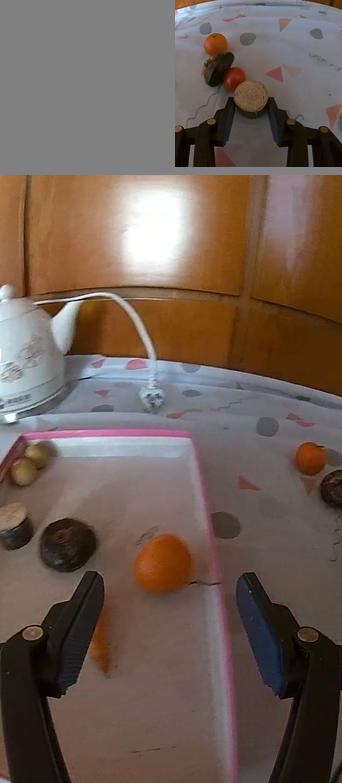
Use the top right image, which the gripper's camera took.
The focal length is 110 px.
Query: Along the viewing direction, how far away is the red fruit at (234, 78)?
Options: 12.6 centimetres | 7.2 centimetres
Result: 12.6 centimetres
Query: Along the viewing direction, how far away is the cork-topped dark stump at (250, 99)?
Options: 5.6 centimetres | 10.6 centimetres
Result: 10.6 centimetres
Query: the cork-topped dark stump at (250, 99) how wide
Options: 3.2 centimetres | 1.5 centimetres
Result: 3.2 centimetres
